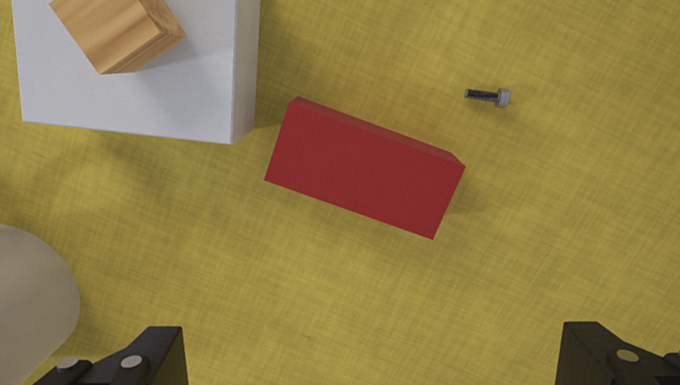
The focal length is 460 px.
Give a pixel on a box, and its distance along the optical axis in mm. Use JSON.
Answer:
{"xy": [159, 91], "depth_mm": 195}

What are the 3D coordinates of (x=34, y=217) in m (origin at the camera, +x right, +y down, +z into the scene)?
(-0.174, 0.014, 0.263)

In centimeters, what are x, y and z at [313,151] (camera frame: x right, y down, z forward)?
(-1.2, -1.9, 21.3)

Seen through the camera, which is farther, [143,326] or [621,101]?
[143,326]

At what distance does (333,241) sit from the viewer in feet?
0.856

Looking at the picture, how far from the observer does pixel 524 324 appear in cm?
27.2

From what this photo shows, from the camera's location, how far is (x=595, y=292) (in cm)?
26.4

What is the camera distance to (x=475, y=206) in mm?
252

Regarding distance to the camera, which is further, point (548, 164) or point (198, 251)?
point (198, 251)

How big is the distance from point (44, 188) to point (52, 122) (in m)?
0.076

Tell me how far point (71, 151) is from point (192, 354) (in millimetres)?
139

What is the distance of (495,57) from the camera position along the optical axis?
0.756 ft

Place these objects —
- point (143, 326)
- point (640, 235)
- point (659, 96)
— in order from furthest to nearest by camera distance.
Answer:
point (143, 326) → point (640, 235) → point (659, 96)

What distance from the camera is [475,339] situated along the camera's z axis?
27.6cm

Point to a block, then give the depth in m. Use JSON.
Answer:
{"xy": [363, 168], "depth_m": 0.214}

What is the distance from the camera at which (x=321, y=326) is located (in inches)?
10.89

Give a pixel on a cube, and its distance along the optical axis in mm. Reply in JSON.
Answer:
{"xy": [119, 31], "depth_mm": 162}

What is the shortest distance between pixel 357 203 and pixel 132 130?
10.5 centimetres

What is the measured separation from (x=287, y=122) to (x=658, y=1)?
0.187 m

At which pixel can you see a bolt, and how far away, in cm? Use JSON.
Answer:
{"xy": [497, 97], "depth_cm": 22.9}

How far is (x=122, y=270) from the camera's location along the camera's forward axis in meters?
0.270
